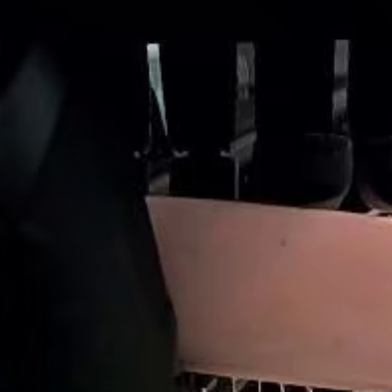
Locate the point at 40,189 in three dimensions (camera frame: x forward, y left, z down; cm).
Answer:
(5.5, 1.4, 0.0)

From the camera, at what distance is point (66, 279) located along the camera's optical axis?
2.29 inches

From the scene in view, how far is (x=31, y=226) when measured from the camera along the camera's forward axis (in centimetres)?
5.4

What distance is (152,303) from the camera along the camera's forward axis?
0.07 m

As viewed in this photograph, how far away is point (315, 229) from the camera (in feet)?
0.29

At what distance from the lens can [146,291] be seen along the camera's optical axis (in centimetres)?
7.1

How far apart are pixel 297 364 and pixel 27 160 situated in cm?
5.5

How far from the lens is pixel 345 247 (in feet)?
0.29

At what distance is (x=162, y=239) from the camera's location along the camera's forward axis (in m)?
0.09

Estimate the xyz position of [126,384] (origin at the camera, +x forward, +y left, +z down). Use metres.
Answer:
(0.067, 0.008, 0.021)

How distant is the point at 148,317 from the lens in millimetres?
71

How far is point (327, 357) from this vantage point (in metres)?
0.09

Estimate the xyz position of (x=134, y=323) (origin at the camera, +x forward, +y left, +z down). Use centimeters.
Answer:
(6.8, 0.7, 1.4)
